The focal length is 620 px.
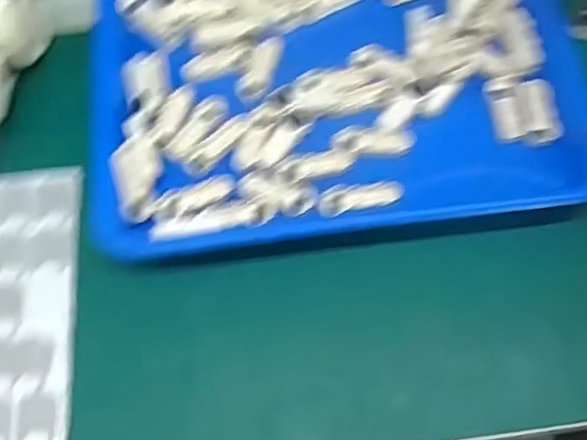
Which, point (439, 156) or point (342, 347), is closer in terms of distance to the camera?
point (342, 347)

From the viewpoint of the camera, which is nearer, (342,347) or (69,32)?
(342,347)

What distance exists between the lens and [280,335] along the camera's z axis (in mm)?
375

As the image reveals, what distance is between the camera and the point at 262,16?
49.2 centimetres

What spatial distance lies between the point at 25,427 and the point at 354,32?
0.353 meters

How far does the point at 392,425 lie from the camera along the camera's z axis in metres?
0.360

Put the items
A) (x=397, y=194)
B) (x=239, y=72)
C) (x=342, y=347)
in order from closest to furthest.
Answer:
(x=342, y=347) → (x=397, y=194) → (x=239, y=72)

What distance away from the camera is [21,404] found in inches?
14.77

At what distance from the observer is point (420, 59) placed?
0.451m

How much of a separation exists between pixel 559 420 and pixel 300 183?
222 millimetres

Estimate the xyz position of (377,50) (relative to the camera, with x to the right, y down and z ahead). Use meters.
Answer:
(0.063, -0.124, 0.470)

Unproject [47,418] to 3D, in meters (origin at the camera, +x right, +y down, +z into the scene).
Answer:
(-0.147, 0.120, 0.370)

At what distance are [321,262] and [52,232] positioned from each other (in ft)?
0.605

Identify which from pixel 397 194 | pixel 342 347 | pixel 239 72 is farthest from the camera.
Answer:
pixel 239 72

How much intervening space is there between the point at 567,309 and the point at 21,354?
13.44 inches

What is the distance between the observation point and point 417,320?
1.232 ft

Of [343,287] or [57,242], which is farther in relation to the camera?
[57,242]

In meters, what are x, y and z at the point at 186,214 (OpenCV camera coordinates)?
(-0.070, -0.002, 0.415)

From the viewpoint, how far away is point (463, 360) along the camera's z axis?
0.370 m

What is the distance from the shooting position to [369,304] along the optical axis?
37.7 cm

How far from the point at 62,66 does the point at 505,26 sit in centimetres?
34.0

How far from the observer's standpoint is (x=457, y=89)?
443 millimetres

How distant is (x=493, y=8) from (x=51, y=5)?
0.335 m
